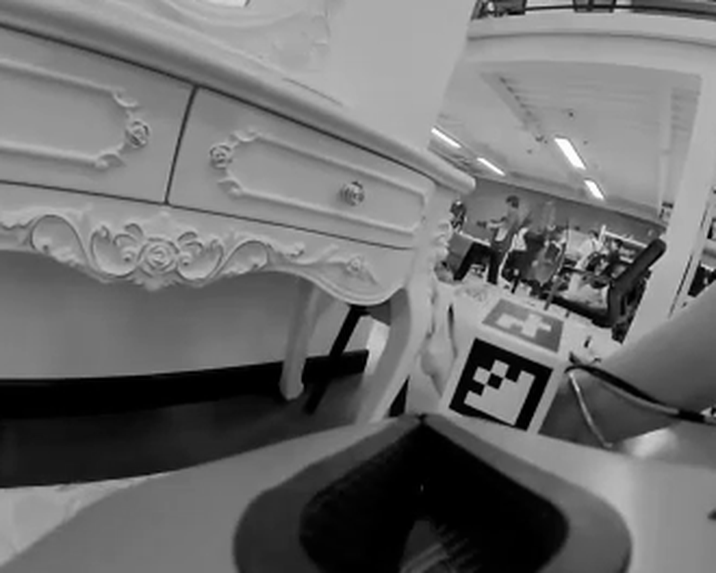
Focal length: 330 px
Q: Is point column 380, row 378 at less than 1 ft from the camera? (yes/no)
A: No
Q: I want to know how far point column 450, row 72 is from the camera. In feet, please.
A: 3.1 ft
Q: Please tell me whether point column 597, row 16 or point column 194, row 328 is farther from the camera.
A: Point column 597, row 16
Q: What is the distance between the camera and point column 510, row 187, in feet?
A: 17.0 ft
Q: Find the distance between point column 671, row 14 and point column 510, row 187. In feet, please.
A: 12.6 ft
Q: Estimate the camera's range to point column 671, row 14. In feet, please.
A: 4.6 ft
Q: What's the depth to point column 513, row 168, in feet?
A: 16.2 ft
